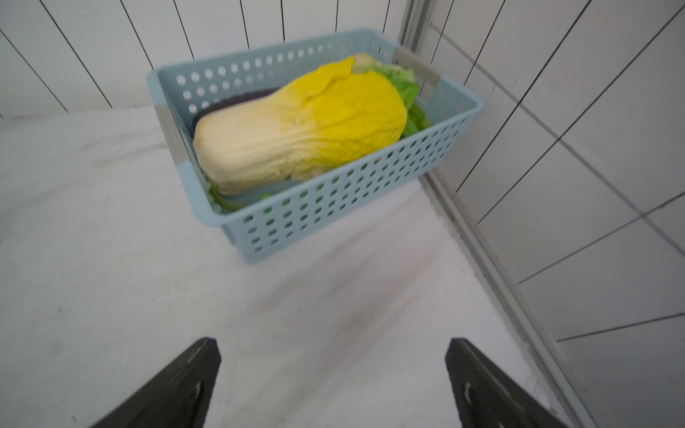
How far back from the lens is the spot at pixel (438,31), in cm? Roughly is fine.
37 centimeters
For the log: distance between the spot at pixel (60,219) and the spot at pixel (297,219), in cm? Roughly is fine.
24 centimeters
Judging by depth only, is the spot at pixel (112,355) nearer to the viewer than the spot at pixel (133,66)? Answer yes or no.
yes
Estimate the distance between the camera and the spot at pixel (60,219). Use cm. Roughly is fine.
23 centimeters
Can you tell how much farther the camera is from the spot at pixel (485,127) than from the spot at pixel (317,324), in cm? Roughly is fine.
12 centimeters
